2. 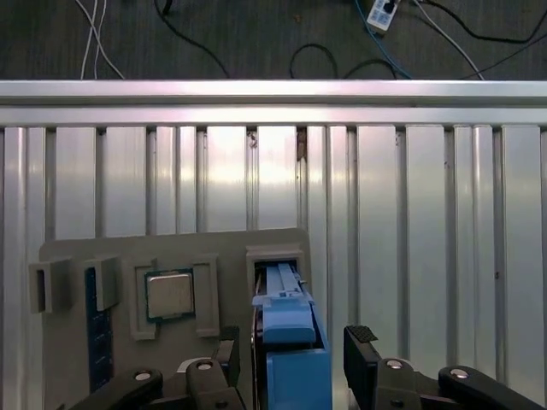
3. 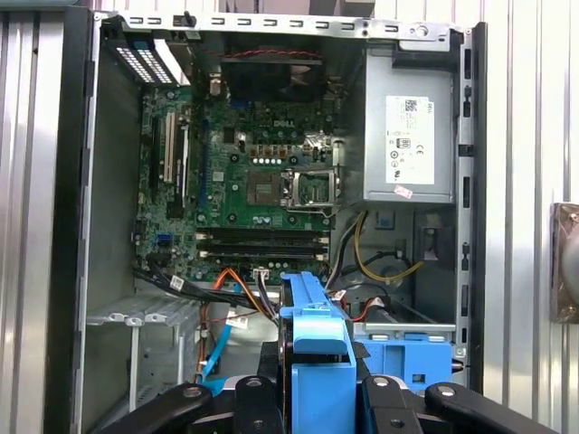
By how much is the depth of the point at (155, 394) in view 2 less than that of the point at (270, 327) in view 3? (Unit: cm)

35.5

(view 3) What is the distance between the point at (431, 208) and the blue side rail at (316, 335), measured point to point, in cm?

26.0

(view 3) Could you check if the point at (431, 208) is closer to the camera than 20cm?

nope

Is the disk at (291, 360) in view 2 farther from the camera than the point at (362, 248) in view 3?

nope

